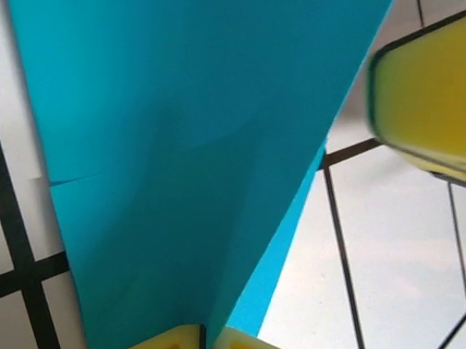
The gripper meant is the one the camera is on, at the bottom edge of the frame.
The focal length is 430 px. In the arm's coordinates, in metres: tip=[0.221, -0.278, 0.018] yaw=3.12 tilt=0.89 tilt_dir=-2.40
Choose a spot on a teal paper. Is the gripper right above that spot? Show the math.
Teal paper: pixel (193, 58)
Where the gripper would land: (179, 340)
Gap right in the image ≈ -0.013 m (measured parallel to the ground, though from here the point appears right of the landing spot)
Gap up in the image ≈ 0.059 m
Image right, in the arm's axes = (cos(yaw), sin(yaw)) = (cos(3.12), sin(3.12)) = (-1.000, 0.022)
Image up, in the arm's axes = (-sin(yaw), cos(yaw)) = (-0.022, -1.000)
Move = gap right × image right + gap up × image up = -0.013 × (-1.000, 0.022) + 0.059 × (-0.022, -1.000) = (0.012, -0.059) m
Goal = tip + move = (0.221, -0.278) + (0.012, -0.059) = (0.233, -0.337) m
Length of the move = √(0.012² + (-0.059)²) = 0.060 m
Lined up (within 0.02 m)? 0.060 ≥ 0.02, so no
